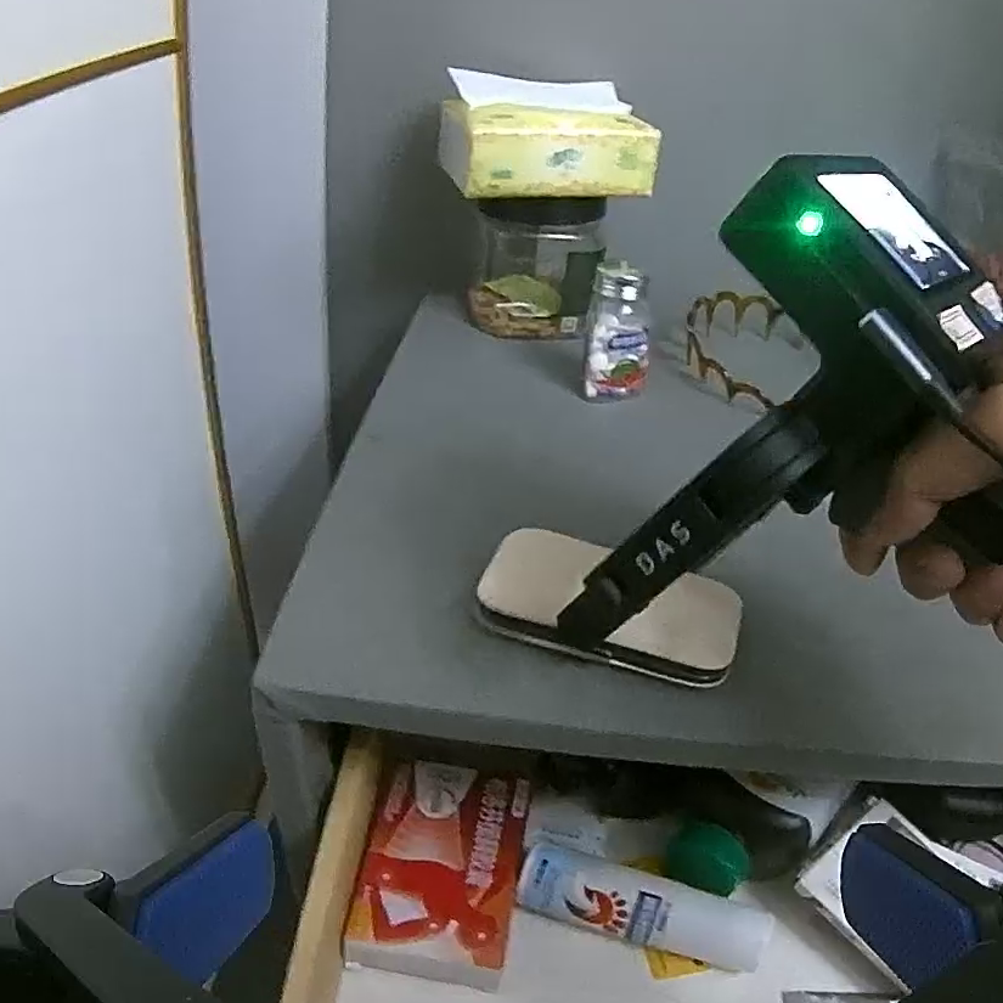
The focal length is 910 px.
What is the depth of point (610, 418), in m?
0.54
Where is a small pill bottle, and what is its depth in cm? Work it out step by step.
Position in the image: (616, 334)
Edges: (615, 261), (615, 399)
Span in pixels = 399 - 261 = 138 px
Actual span ~ 8.6 cm
Depth = focal length * actual span / span in pixels = 910 * 8.6 / 138 = 56.7 cm
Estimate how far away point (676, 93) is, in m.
0.59
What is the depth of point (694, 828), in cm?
44.2
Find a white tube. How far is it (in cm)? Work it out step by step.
Position in the image: (652, 903)
Edges: (527, 873), (763, 947)
Span in pixels = sqrt((763 - 527)**2 + (947 - 873)**2) = 247 px
Actual span ~ 12.0 cm
Depth = focal length * actual span / span in pixels = 910 * 12.0 / 247 = 44.2 cm
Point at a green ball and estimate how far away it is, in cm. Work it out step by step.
Position in the image: (702, 855)
Edges: (669, 839), (750, 875)
Span in pixels = sqrt((750 - 669)**2 + (875 - 839)**2) = 89 px
Actual span ~ 4.4 cm
Depth = focal length * actual span / span in pixels = 910 * 4.4 / 89 = 45.0 cm
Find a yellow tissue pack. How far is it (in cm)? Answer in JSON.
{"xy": [548, 145], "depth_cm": 52.1}
